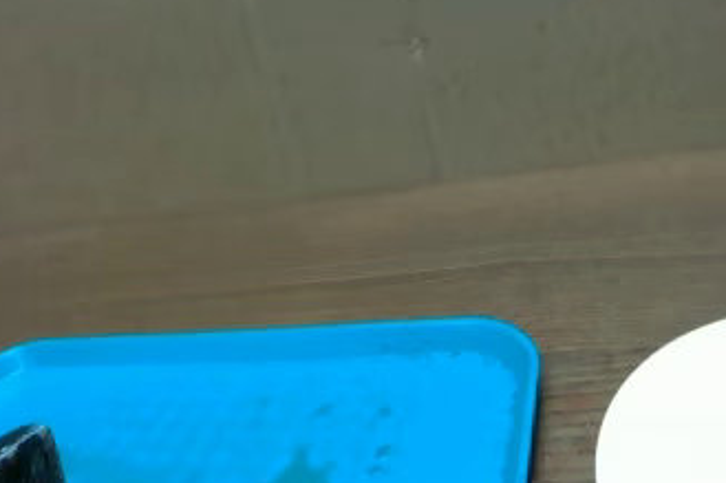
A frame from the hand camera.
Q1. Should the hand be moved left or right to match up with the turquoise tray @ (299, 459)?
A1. left

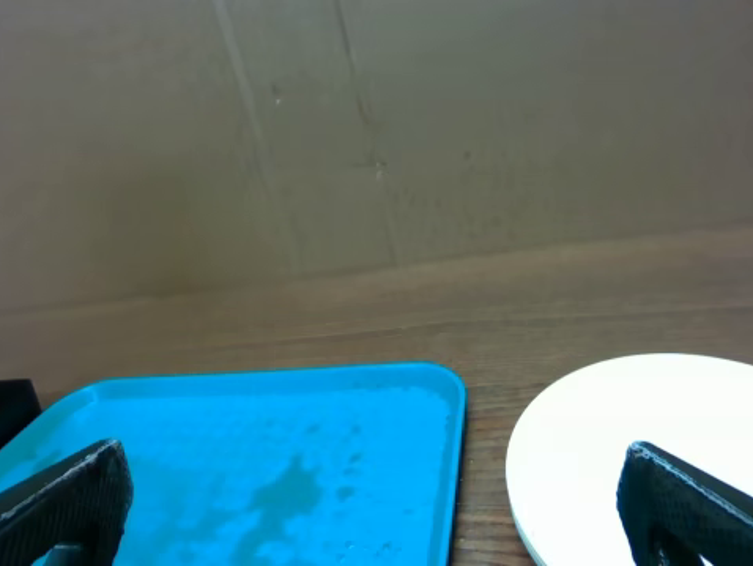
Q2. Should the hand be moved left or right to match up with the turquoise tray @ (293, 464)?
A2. left

